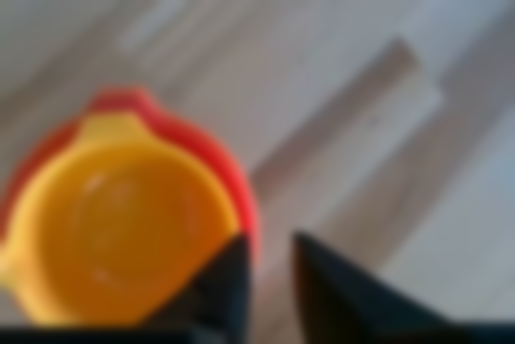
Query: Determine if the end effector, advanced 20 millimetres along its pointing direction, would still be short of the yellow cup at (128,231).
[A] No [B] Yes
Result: B
